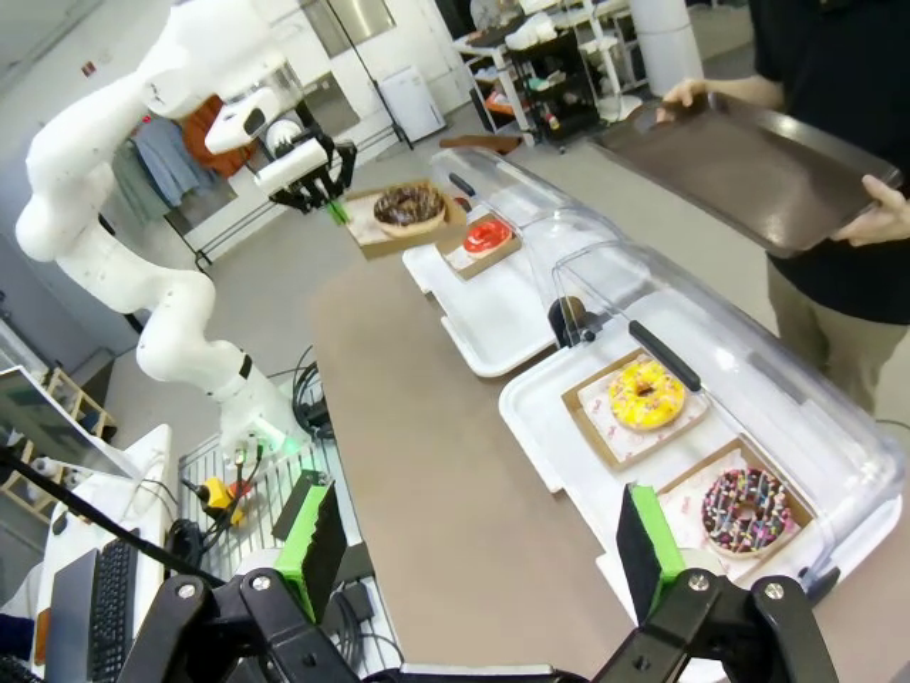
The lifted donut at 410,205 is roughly 0.090m across.
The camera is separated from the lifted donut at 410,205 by 0.633m.
